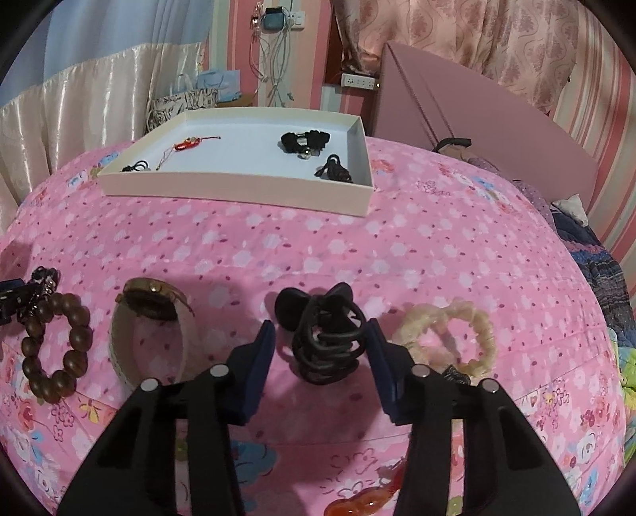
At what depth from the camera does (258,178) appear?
204mm

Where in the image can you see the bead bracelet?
(52,345)

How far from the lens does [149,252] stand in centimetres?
17.2

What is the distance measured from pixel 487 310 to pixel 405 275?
7.8 centimetres

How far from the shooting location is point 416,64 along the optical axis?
719 mm

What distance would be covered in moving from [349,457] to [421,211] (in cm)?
22.9

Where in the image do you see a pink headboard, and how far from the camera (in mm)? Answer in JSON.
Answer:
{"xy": [477, 123], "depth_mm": 847}

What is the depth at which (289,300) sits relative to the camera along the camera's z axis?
5.21 inches

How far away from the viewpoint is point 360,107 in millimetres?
968

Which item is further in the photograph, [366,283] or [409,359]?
[366,283]

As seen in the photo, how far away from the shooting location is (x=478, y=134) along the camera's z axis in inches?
34.62

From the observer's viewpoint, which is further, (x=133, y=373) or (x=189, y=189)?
(x=189, y=189)

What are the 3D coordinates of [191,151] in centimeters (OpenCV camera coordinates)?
(-18.5, -16.0, 29.8)

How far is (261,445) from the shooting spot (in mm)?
95

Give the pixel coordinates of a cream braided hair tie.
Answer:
[449, 334]

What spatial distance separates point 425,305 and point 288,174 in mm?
200

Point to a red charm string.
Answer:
(187, 145)

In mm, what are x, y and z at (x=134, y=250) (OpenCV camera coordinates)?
(-161, -9, 172)

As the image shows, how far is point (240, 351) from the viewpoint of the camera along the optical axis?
0.09 meters

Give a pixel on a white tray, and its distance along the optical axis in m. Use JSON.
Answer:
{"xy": [239, 191], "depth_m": 0.215}

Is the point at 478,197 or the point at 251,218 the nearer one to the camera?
the point at 251,218

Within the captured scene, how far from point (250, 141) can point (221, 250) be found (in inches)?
8.79

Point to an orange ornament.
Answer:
(358, 504)
